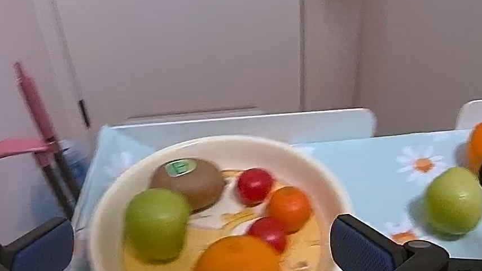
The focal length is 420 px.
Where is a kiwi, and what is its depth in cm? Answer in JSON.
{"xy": [187, 183], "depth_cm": 34.1}
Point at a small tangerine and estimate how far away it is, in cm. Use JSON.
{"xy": [289, 208], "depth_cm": 31.5}
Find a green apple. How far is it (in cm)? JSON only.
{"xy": [157, 224], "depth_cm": 29.5}
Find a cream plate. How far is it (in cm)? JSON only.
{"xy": [320, 180], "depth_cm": 33.8}
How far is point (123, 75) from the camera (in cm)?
137.7
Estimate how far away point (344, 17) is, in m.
1.237
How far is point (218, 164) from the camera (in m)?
0.389
